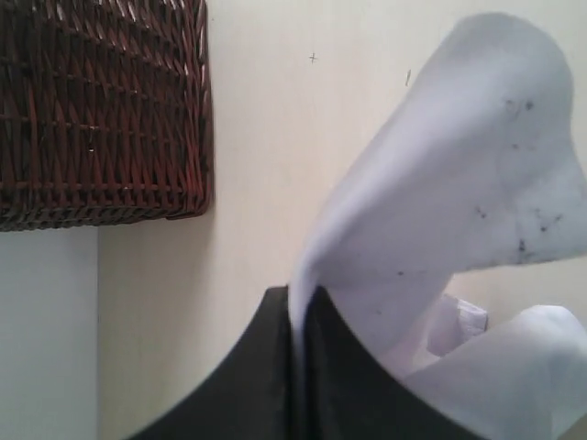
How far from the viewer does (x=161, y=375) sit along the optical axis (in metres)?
0.580

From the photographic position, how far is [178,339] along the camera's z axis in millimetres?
564

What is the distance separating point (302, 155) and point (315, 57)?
0.322ft

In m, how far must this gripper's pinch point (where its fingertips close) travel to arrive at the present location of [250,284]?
0.384

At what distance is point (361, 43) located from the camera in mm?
422

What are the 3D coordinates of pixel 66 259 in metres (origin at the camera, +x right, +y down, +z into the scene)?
(-0.316, 0.084, 0.638)

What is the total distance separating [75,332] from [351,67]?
527mm

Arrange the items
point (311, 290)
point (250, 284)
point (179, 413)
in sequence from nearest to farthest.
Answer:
point (179, 413) < point (311, 290) < point (250, 284)

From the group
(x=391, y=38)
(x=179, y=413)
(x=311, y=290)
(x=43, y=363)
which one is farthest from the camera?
(x=43, y=363)

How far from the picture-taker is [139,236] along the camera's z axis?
2.019 ft

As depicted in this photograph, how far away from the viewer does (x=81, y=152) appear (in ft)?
1.295

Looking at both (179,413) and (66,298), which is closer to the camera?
(179,413)

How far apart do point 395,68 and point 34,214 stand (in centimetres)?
33.5

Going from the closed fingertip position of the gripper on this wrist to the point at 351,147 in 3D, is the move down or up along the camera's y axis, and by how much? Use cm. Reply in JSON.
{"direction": "up", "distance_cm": 8.2}

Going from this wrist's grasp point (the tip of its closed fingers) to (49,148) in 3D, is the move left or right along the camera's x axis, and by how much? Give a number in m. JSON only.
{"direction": "left", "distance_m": 0.199}

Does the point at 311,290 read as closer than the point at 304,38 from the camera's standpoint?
Yes

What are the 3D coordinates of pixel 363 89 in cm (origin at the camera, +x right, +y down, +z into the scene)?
(6.7, -10.2, 41.9)

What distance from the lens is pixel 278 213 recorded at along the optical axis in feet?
1.557

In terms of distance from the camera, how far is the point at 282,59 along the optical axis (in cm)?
47.7

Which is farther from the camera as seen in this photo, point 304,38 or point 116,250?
point 116,250

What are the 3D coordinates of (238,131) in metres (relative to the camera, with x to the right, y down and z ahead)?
(-0.061, -0.078, 0.512)

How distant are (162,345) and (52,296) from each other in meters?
0.174

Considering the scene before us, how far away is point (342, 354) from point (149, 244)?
55.6 cm

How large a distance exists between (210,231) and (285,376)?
46.5cm

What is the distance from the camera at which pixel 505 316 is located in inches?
13.18

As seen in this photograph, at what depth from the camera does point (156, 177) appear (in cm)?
46.3

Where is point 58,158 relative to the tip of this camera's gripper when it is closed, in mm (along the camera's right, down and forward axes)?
(-195, -66, 258)
